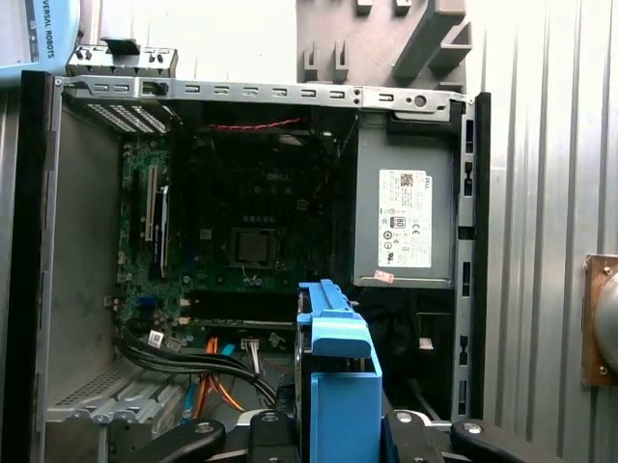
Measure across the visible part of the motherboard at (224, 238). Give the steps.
Physical span ~ 24.4 cm
Edges: (120, 235), (332, 243)
Span in the image = sqrt((332 - 120)**2 + (243 - 235)**2) = 212 px
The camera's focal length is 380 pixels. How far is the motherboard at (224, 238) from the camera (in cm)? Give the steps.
Depth = focal length * physical span / span in the image = 380 * 24.4 / 212 = 43.7 cm
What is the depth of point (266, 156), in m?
0.439
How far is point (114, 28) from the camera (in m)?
0.459
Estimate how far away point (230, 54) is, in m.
0.463
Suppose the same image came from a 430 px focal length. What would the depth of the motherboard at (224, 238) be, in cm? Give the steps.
Depth = focal length * physical span / span in the image = 430 * 24.4 / 212 = 49.5 cm
